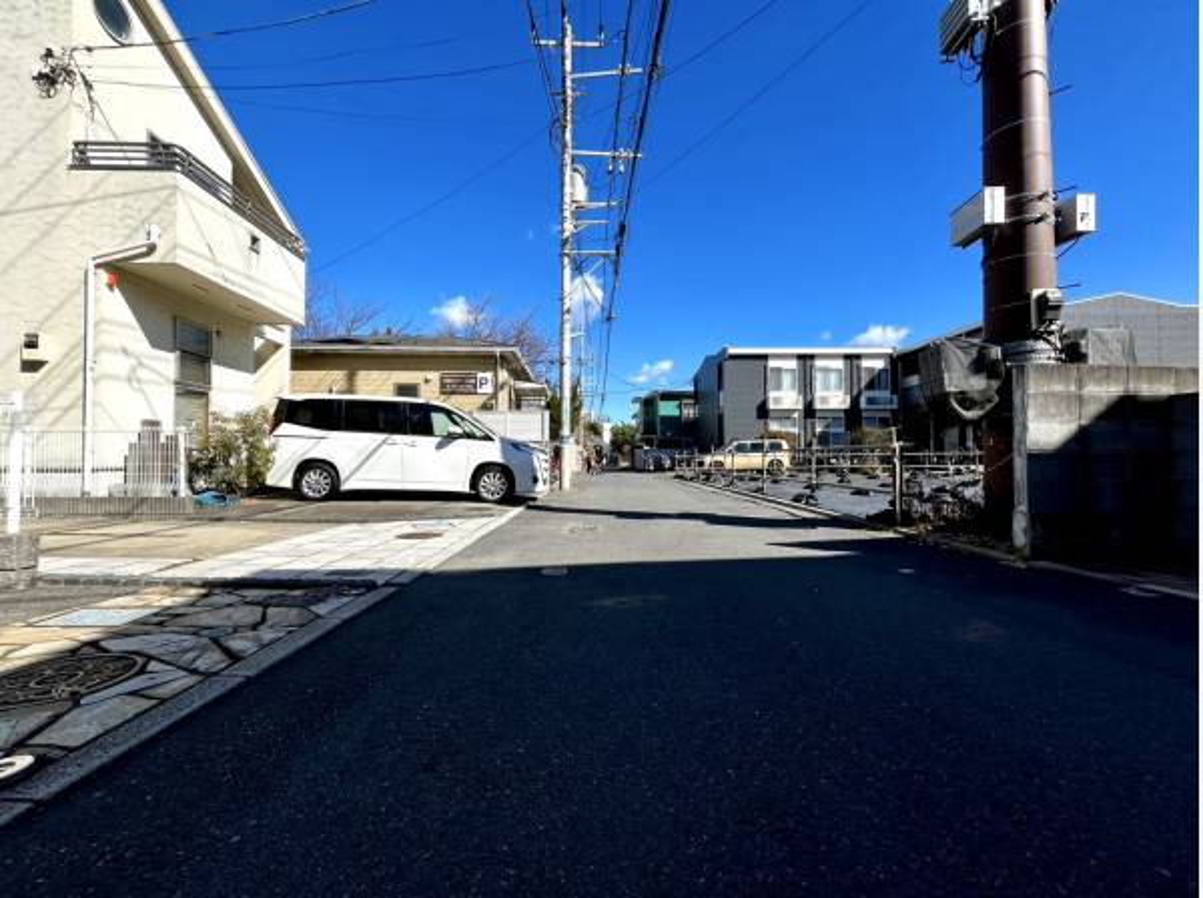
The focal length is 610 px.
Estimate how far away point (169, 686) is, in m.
2.818
